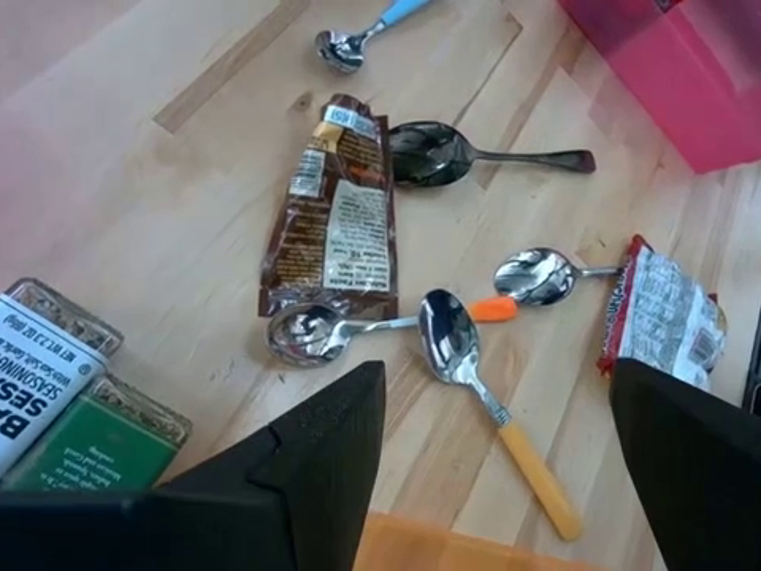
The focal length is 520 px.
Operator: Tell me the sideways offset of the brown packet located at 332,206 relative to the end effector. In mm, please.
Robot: left 80 millimetres
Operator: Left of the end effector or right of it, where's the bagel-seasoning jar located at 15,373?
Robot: left
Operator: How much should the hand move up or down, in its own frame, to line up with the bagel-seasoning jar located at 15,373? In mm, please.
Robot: down 35 millimetres
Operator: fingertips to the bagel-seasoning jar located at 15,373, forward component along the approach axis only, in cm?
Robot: ~6.3 centimetres
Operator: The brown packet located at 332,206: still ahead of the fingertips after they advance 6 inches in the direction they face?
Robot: yes
